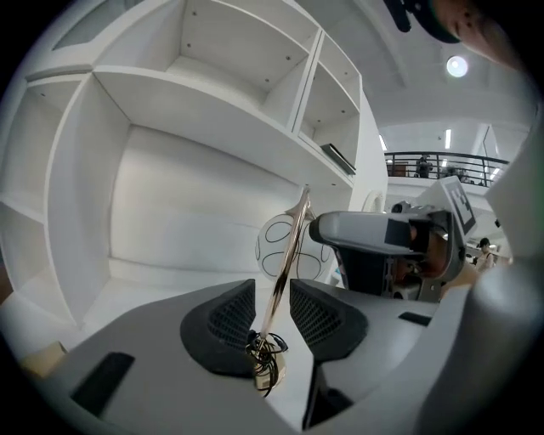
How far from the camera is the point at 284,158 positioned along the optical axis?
1.093ft

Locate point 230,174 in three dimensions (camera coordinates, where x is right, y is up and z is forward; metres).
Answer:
(-0.143, 0.145, 0.417)

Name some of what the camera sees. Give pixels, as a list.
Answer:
- stem (291,247)

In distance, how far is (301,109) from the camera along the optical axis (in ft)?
0.751

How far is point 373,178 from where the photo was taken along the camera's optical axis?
105.1 centimetres

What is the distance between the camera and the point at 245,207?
46.3cm

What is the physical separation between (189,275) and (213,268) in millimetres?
92

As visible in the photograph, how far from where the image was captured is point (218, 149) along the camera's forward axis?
14.65 inches

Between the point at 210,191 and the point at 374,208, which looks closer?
the point at 210,191

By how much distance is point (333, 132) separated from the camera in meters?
0.454

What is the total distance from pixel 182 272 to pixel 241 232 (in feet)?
0.847

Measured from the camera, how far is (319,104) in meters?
0.397

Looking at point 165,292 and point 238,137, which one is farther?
point 165,292

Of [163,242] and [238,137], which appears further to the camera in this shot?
[163,242]

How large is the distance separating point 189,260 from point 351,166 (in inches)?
23.35

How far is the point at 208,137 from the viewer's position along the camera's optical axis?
11.63 inches

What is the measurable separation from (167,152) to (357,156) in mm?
613

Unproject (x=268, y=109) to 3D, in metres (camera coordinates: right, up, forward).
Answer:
(-0.014, 0.342, 0.336)
